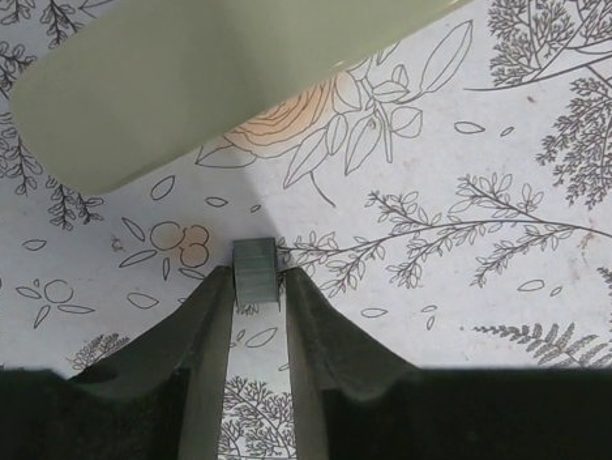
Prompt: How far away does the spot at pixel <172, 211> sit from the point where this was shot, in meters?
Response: 0.139 meters.

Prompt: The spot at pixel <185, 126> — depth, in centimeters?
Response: 8.7 centimeters.

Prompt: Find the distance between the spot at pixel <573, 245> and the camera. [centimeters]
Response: 16.3 centimeters.

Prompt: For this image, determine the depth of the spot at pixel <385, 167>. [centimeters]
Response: 14.3 centimeters.

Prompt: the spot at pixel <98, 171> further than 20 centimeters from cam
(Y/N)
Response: N.

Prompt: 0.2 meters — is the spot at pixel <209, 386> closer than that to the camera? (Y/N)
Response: Y.

